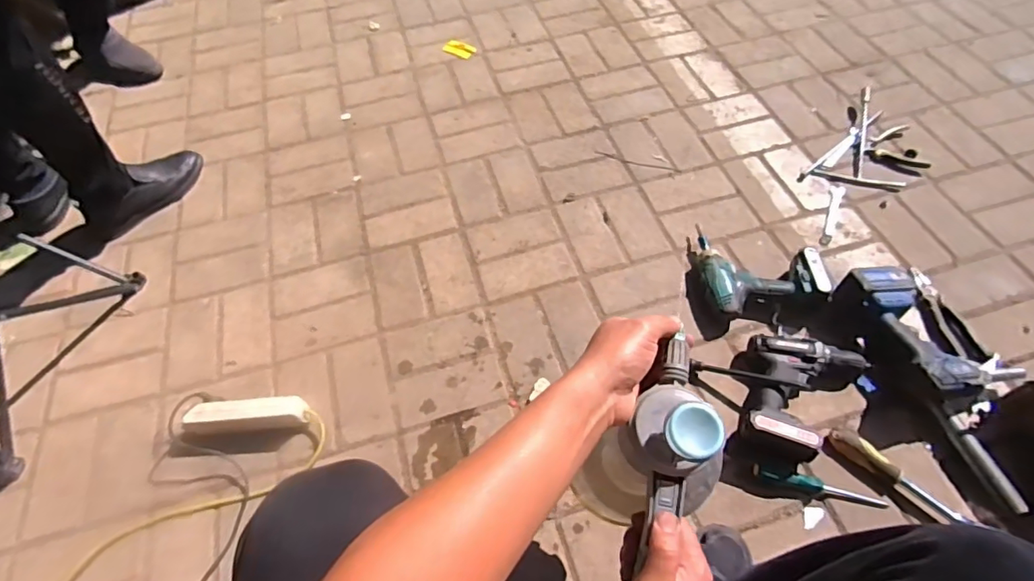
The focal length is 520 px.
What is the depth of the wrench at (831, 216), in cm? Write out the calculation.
Edge pixels: (838, 185), (826, 246)
Real span parallel to the image plane ≈ 13.0 cm
Span in the image = sqrt((838 - 826)^2 + (246 - 185)^2) = 62 px
Depth = focal length * real span / span in the image = 520 * 13.0 / 62 = 109.0 cm
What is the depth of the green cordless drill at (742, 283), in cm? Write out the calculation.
Edge pixels: (694, 259), (832, 286)
Real span parallel to the image plane ≈ 26.7 cm
Span in the image = sqrt((832 - 694)^2 + (286 - 259)^2) = 141 px
Depth = focal length * real span / span in the image = 520 * 26.7 / 141 = 98.5 cm
